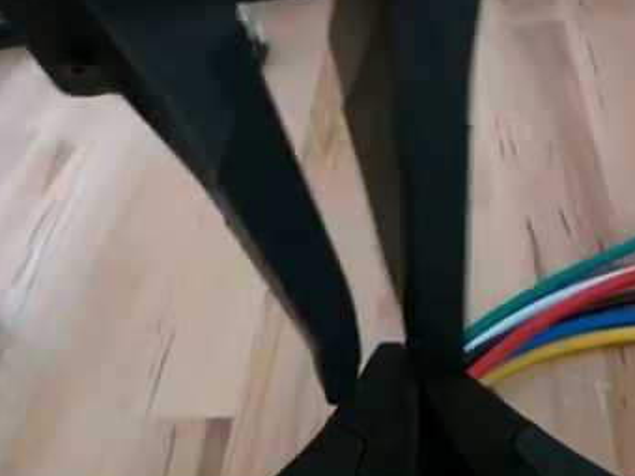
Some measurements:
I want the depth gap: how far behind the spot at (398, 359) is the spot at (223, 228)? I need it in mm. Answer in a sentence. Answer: Compared with the spot at (398, 359), the spot at (223, 228) is farther from the lens by 185mm.
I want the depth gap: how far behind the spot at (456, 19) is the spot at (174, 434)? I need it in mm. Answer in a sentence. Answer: Compared with the spot at (456, 19), the spot at (174, 434) is farther from the lens by 124mm.
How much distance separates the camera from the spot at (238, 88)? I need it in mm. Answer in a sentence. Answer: Seen from the camera, the spot at (238, 88) lies at a depth of 82mm.
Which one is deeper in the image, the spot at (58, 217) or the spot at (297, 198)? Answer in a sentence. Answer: Depth comparison of the spot at (297, 198) and the spot at (58, 217): the farther is the spot at (58, 217).
